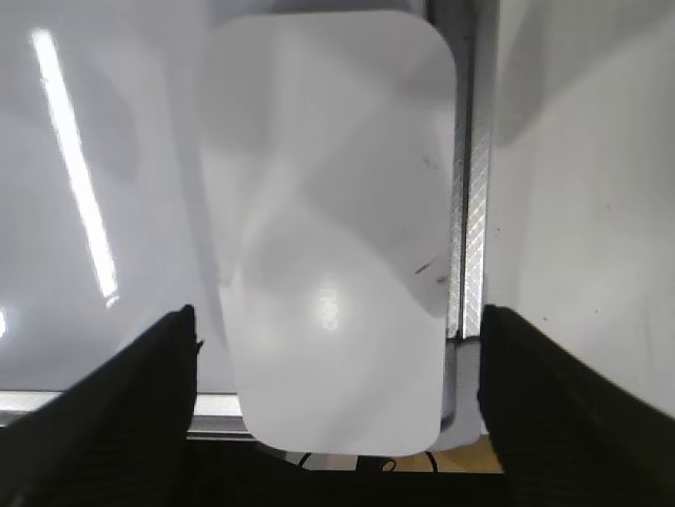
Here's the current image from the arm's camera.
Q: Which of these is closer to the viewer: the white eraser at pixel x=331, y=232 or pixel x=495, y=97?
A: the white eraser at pixel x=331, y=232
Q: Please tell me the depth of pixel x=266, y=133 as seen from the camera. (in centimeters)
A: 12.2 cm
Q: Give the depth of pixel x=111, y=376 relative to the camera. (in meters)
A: 0.088 m
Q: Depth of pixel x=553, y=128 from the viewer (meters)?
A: 0.152 m
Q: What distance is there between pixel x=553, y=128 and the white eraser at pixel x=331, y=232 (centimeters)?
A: 7.5 cm
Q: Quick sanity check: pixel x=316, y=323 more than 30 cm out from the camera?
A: nope
